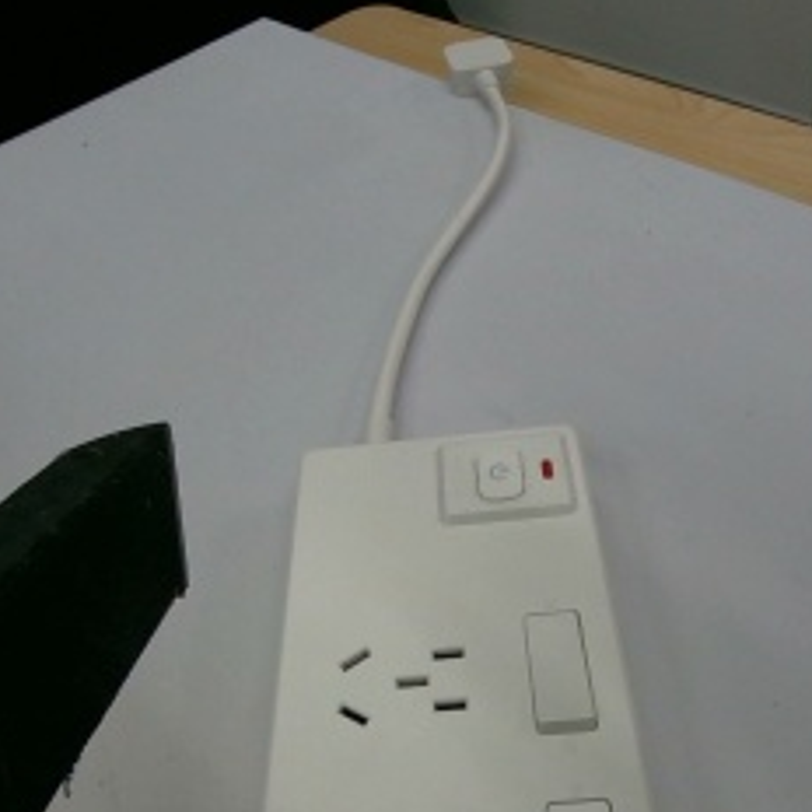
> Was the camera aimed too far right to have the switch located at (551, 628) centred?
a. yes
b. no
b
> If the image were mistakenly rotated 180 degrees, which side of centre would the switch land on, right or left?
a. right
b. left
b
